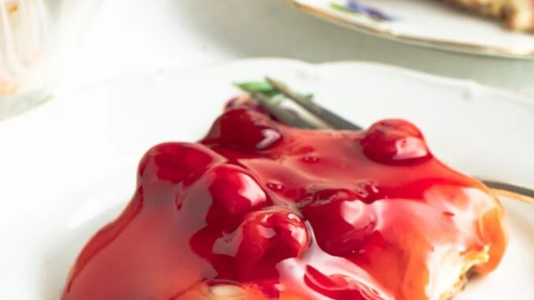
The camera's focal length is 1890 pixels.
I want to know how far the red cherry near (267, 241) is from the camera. About 42.1 centimeters.
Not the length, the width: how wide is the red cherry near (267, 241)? 1.7 centimeters wide.
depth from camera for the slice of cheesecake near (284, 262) 42.2 centimeters, roughly.
